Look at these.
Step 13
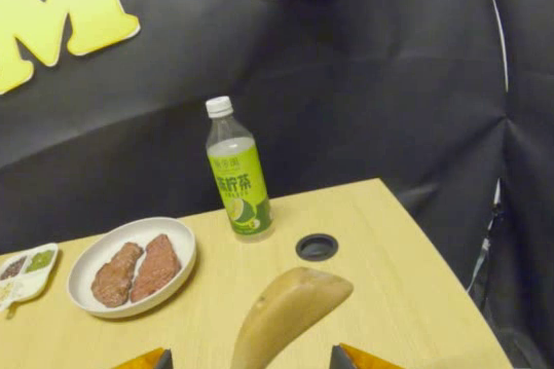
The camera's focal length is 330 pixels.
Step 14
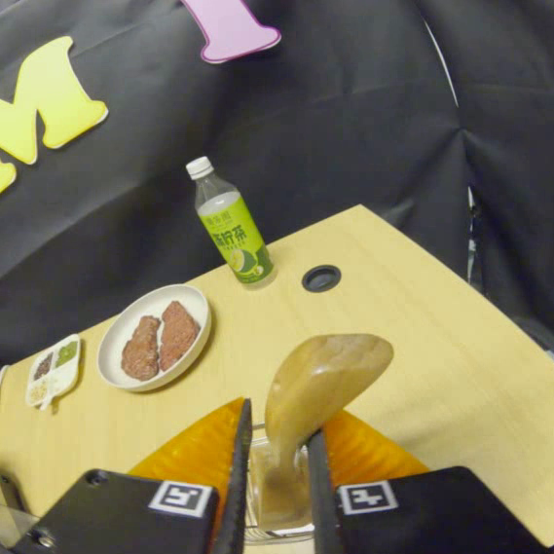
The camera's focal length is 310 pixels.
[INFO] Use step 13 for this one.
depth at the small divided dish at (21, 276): 20 in
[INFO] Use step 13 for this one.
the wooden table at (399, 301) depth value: 12 in
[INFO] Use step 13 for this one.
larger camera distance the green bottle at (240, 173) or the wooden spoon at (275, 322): the green bottle
